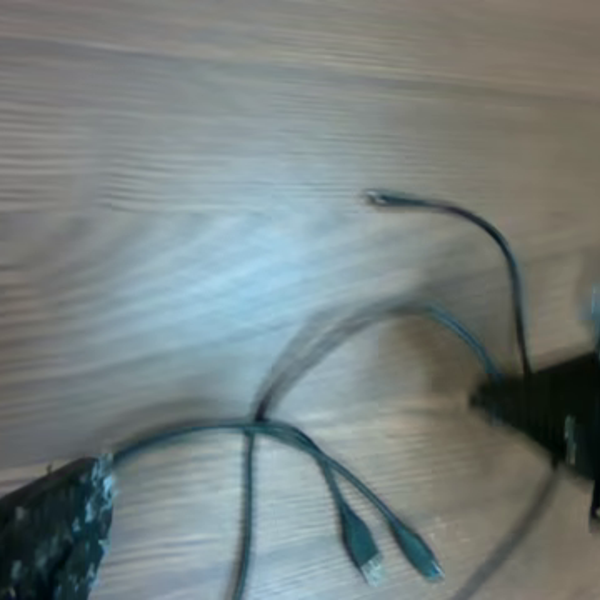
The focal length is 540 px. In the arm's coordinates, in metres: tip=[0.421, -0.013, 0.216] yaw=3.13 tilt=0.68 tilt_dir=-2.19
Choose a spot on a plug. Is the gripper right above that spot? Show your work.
Plug: at (417, 550)
Spot straight below the gripper: (206, 393)
Offset right in the image ≈ 0.134 m
Offset up in the image ≈ -0.103 m
Image right, in the arm's axes = (cos(yaw), sin(yaw)) = (cos(3.13), sin(3.13)) = (-1.000, 0.012)
Image up, in the arm's axes = (-sin(yaw), cos(yaw)) = (-0.012, -1.000)
Move = offset right * image right + offset up * image up = 0.134 * (-1.000, 0.012) + (-0.103) * (-0.012, -1.000) = (-0.133, 0.105) m
Goal = tip + move = (0.421, -0.013) + (-0.133, 0.105) = (0.288, 0.092) m
Length of the move = sqrt((-0.133)^2 + 0.105^2) = 0.169 m
Lined up (within 0.02 m)? 0.169 >= 0.02, so no
